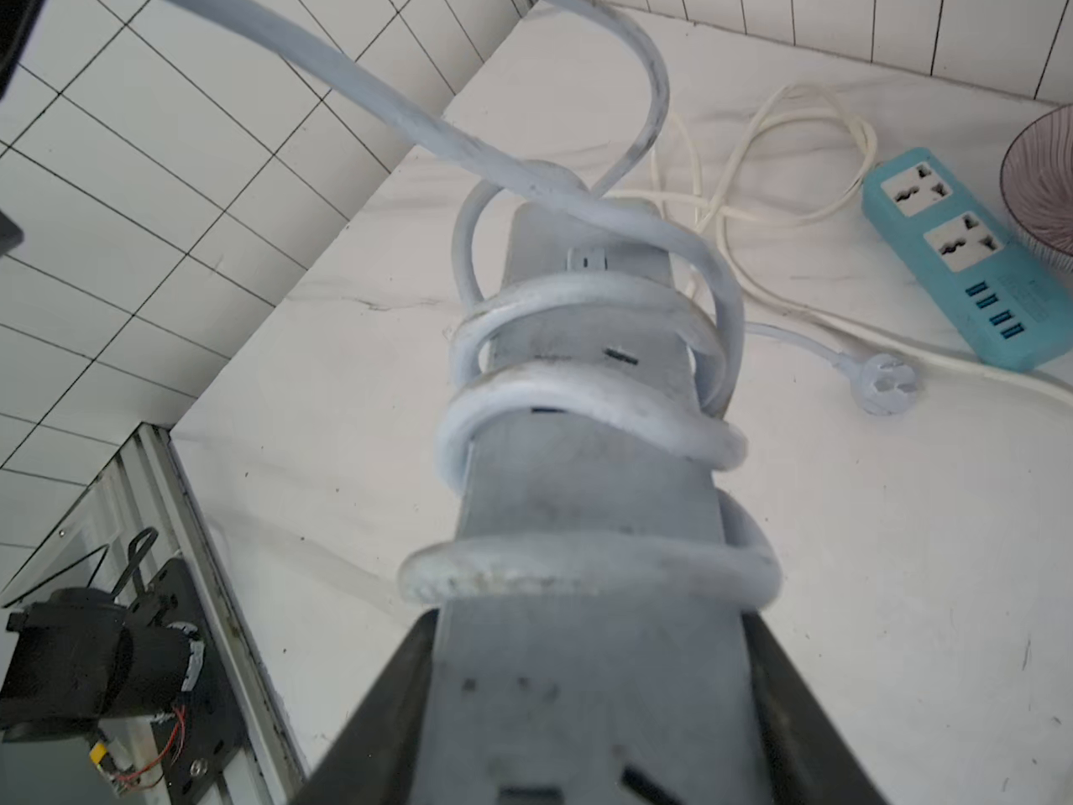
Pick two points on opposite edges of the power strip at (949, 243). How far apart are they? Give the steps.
Physical size ≈ 16.1 cm
Edge pixels: (878, 166), (1053, 357)
Size in the image = √((1053 − 878)² + (357 − 166)²) = 259 px
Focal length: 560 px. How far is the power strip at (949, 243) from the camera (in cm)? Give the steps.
Distance = focal length × physical size / size in the image = 560 × 16.1 / 259 = 34.8 cm
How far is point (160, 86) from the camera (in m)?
0.548
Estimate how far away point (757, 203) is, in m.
0.481
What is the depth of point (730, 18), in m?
0.579
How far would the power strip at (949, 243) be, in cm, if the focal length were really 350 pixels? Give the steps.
Distance = focal length × physical size / size in the image = 350 × 16.1 / 259 = 21.8 cm
